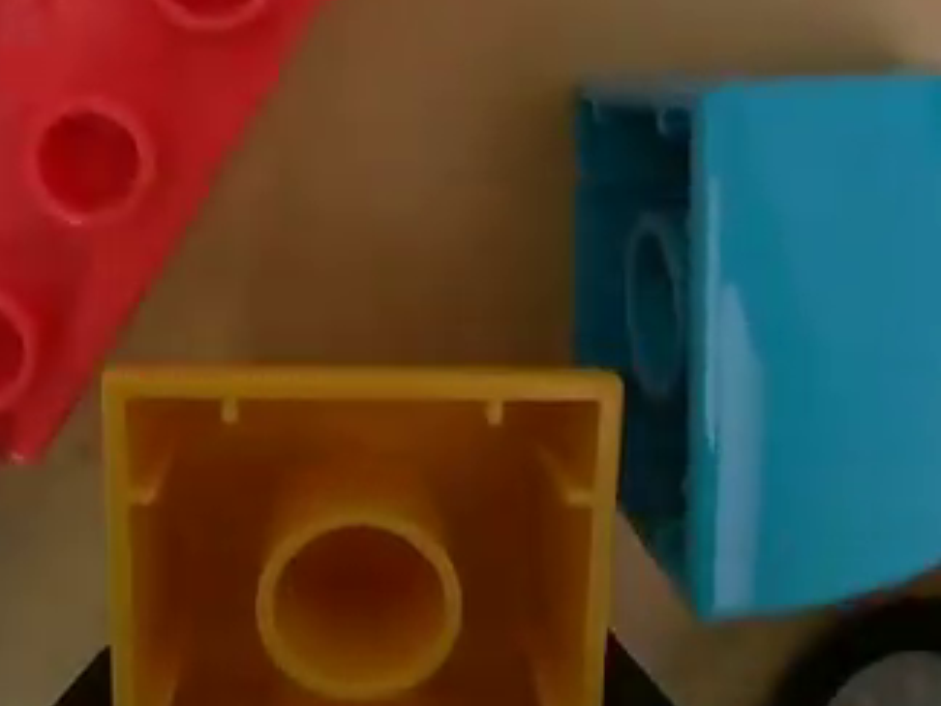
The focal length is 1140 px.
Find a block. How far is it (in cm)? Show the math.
Pixel: (361, 556)
Edge pixels: (114, 672), (602, 672)
Size in the image = 602 − 114 = 488 px
Actual size ≈ 3.1 cm
Depth = focal length × actual size / size in the image = 1140 × 3.1 / 488 = 7.2 cm
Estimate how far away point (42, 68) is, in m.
0.08
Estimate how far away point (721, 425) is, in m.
0.07
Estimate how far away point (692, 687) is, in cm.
11.1
